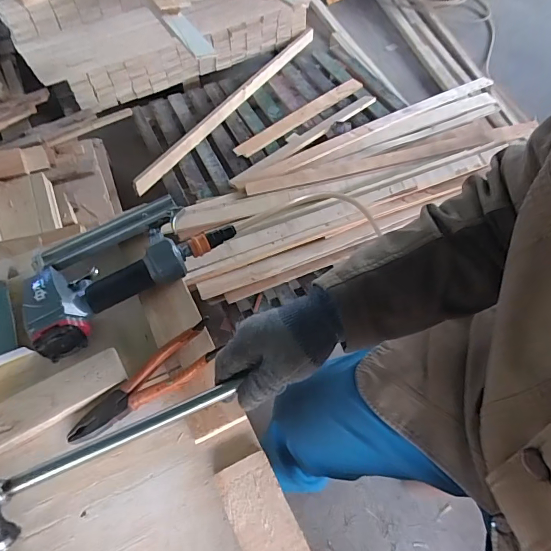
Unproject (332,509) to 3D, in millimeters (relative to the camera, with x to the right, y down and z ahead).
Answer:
(122, 520, 886)

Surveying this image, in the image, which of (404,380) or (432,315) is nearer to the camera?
(432,315)

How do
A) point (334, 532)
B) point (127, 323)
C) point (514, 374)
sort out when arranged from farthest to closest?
1. point (334, 532)
2. point (127, 323)
3. point (514, 374)

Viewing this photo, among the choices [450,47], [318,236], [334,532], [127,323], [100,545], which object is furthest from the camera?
[450,47]

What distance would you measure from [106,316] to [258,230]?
0.65 m

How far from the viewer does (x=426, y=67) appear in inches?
74.23

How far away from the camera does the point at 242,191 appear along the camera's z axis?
120.4 cm

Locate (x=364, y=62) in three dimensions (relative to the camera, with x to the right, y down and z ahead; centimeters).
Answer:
(36.9, -90.5, 176.1)

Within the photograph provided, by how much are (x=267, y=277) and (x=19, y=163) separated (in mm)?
752

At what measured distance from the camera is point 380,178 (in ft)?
4.03

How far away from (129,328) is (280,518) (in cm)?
27.8

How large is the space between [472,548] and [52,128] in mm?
1586

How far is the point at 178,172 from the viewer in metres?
1.32

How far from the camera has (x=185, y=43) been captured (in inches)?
34.49

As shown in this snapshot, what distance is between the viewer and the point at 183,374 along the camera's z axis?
0.44m

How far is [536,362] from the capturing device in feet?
0.94

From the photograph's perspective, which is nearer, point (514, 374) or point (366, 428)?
point (514, 374)

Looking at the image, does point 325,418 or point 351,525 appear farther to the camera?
point 351,525

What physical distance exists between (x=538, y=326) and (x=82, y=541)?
0.44 metres

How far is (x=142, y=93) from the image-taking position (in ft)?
5.04

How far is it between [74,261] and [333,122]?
3.723 feet

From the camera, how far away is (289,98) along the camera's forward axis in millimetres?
1577

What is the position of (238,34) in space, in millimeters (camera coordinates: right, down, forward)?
(-155, -949, 1604)
